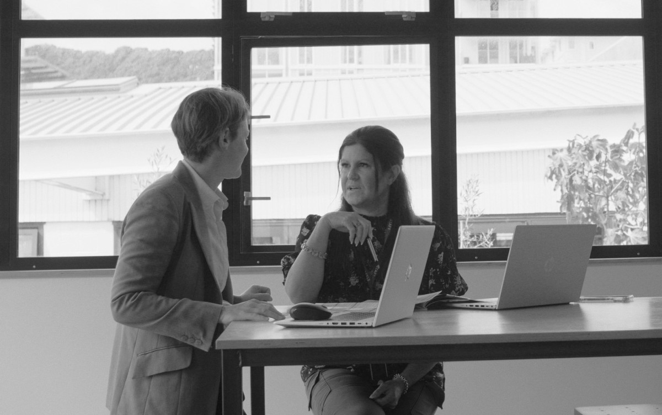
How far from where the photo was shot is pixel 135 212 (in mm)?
1533

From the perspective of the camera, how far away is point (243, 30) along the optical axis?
318 centimetres

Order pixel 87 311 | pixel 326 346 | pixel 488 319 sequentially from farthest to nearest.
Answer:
pixel 87 311
pixel 488 319
pixel 326 346

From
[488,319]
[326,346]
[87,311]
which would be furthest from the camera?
[87,311]

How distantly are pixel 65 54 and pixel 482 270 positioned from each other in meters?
2.33

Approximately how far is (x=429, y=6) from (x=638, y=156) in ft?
4.37

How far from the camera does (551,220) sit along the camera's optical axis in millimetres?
3285

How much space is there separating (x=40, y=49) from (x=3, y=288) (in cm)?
119

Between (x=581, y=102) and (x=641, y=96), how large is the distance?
0.33m

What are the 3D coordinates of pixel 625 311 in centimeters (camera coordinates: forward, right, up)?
(161, 74, -26)

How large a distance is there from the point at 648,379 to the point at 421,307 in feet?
6.56

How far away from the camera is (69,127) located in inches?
126

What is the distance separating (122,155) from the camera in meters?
3.20

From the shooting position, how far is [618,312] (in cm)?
160

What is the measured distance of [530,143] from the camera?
3.30 meters

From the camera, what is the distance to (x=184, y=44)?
10.5ft

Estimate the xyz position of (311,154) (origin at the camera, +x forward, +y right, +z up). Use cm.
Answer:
(324, -10, 27)

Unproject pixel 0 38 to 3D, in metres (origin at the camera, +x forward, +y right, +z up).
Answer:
(3.13, -1.62, 0.83)

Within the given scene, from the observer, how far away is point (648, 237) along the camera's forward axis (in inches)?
130

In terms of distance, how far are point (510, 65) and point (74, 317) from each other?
2497 mm

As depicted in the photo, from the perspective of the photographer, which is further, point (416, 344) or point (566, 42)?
point (566, 42)

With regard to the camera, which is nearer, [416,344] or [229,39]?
[416,344]

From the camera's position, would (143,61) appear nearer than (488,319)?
No
